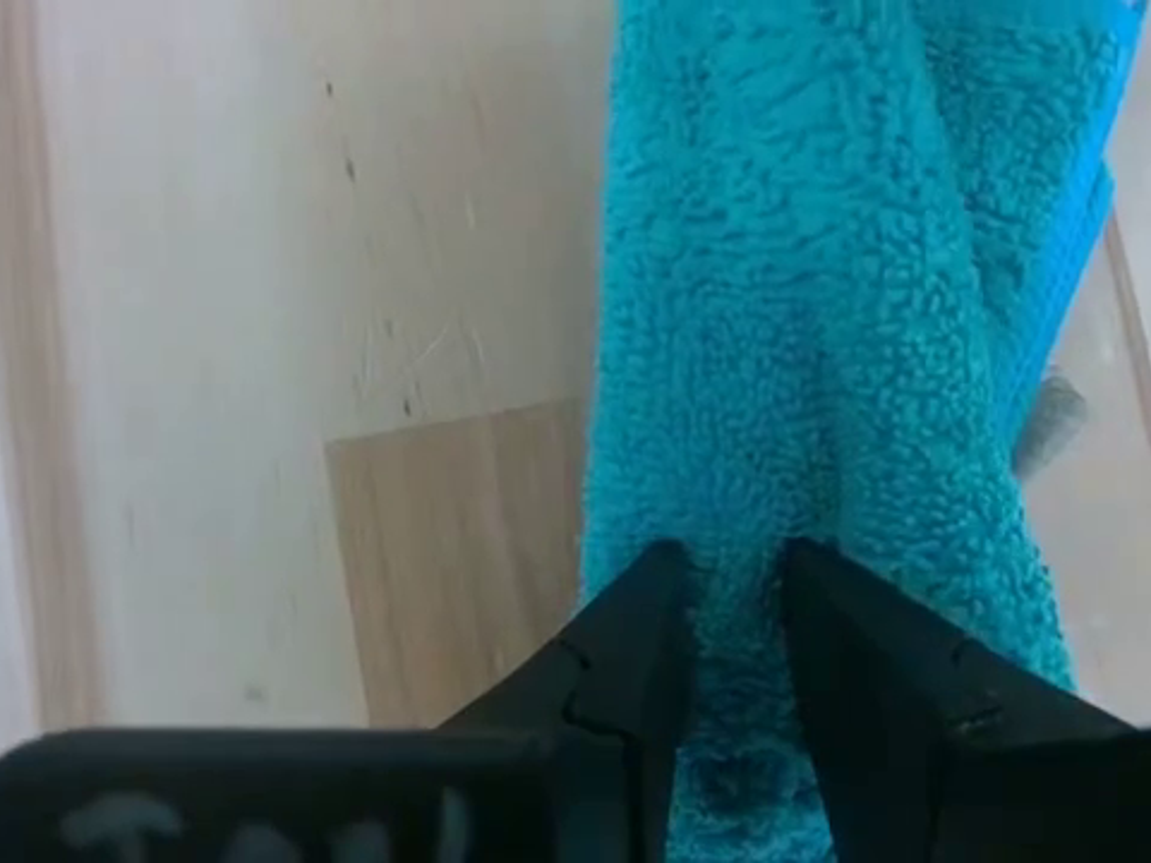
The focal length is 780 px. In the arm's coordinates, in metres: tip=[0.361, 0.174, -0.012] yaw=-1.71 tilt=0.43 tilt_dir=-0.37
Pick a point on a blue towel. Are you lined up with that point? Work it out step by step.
Blue towel: at (857, 200)
Where the gripper would land: (733, 568)
Offset right in the picture ≈ 0.014 m
Offset up in the picture ≈ 0.049 m
Picture right, in the arm's axes = (cos(yaw), sin(yaw)) = (cos(-1.71), sin(-1.71)) = (-0.139, -0.990)
Picture up, in the arm's axes = (-sin(yaw), cos(yaw)) = (0.990, -0.139)
Move = offset right × picture right + offset up × picture up = 0.014 × (-0.139, -0.990) + 0.049 × (0.990, -0.139) = (0.047, -0.021) m
New position = tip + move = (0.361, 0.174) + (0.047, -0.021) = (0.408, 0.153) m
Distance to move = √(0.047² + (-0.021)²) = 0.051 m
Lined up (within 0.02 m)? 0.051 ≥ 0.02, so no
